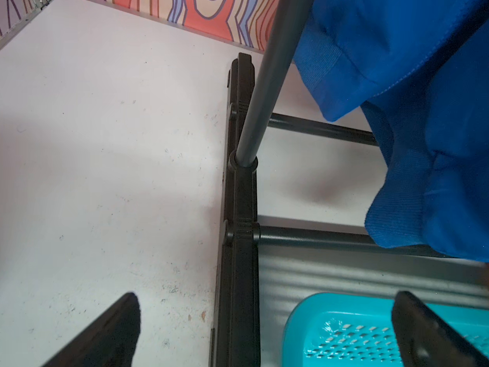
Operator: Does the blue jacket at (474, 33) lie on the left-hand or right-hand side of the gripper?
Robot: Should be right.
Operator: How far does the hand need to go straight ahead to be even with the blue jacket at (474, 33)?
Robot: 9.5 cm along the approach axis.
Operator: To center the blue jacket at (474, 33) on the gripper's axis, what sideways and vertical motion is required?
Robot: The gripper should go 11.5 cm to the right and 8.2 cm up.
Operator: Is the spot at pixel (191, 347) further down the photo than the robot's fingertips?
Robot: Yes.
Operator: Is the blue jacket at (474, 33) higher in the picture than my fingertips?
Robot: Yes.
